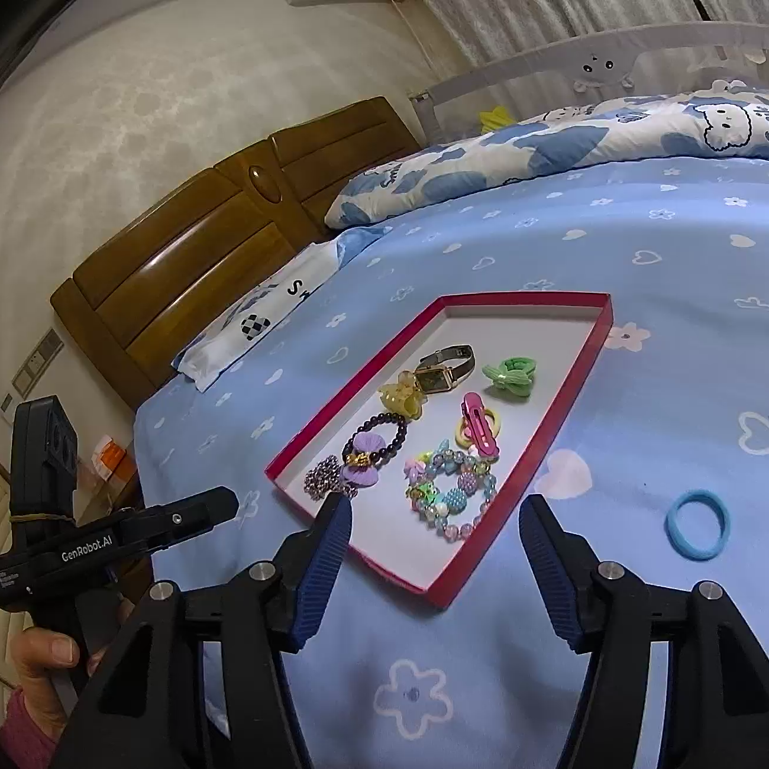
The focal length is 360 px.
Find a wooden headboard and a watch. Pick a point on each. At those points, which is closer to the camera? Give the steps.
Wooden headboard: at (238, 220), depth ~ 107.0 cm
Watch: at (435, 377), depth ~ 33.2 cm
Depths: 33.2 < 107.0
Answer: watch
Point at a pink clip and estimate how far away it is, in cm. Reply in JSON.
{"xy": [478, 430], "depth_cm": 26.3}
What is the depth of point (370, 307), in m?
0.602
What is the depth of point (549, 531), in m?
0.090
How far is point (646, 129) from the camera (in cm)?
58.8
